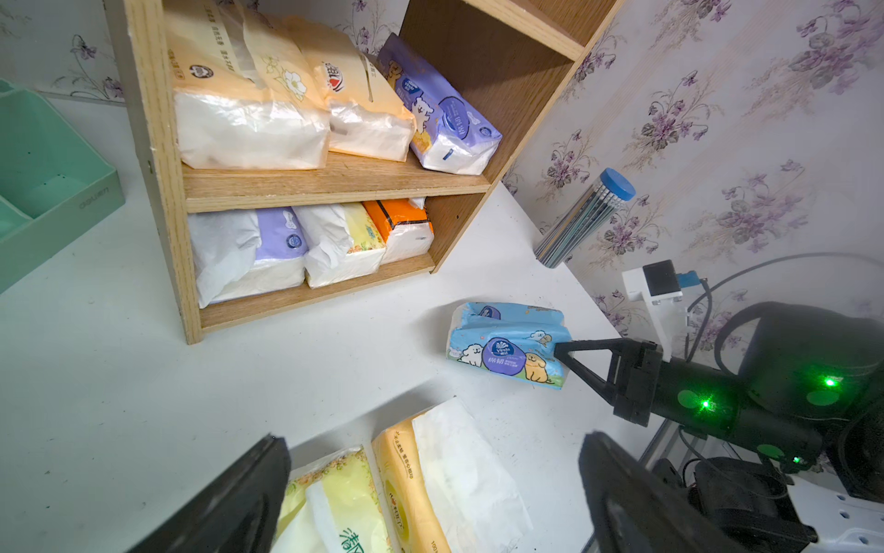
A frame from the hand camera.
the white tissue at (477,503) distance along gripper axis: 96 millimeters.
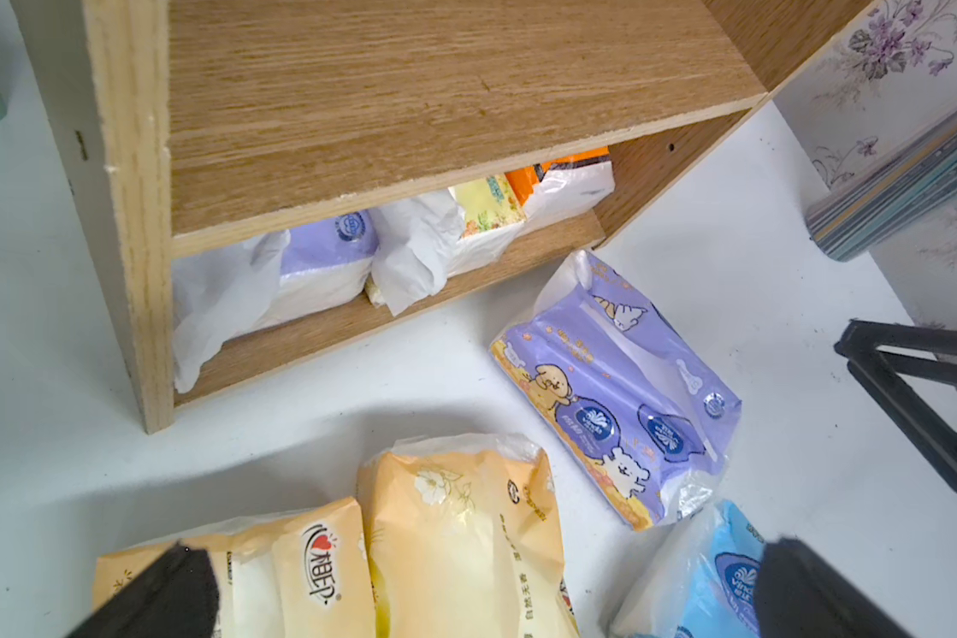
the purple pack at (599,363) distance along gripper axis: 208 millimeters.
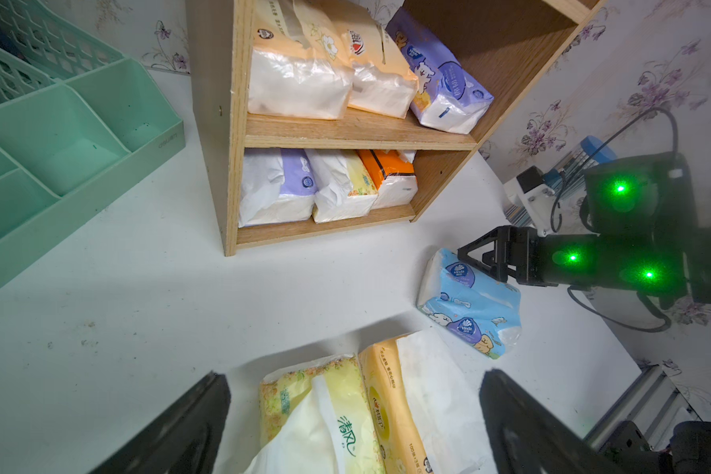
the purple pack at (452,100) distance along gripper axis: 270 millimeters.
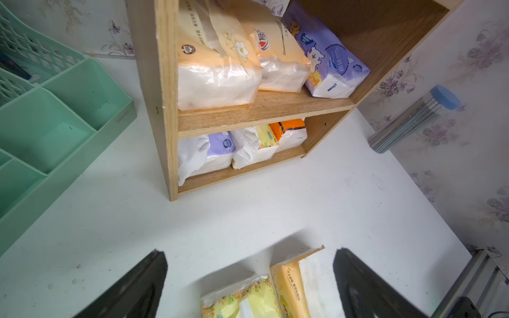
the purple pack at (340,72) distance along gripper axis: 216 millimeters.
